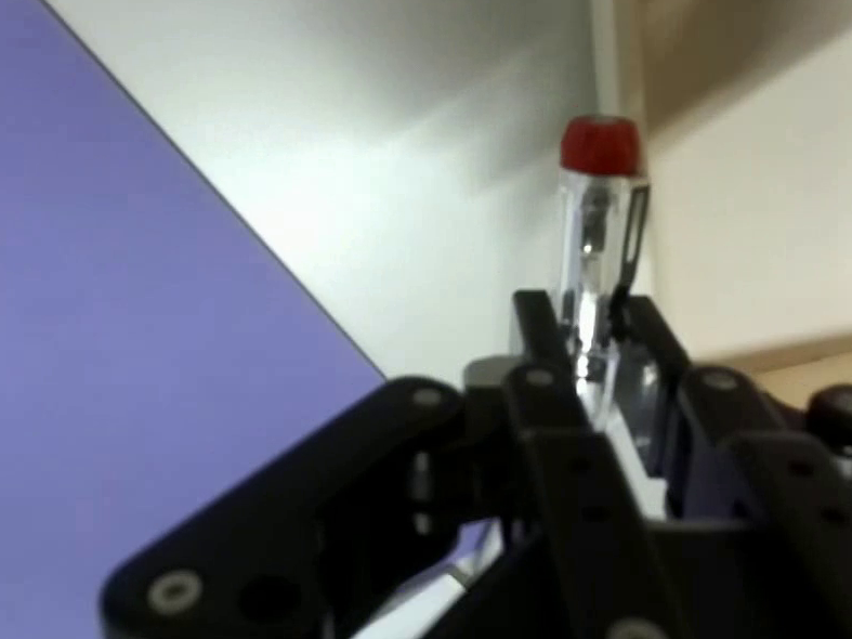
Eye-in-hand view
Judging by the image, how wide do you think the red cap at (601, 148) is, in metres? 0.016 metres
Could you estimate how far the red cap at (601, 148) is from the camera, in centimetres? 15.8 centimetres
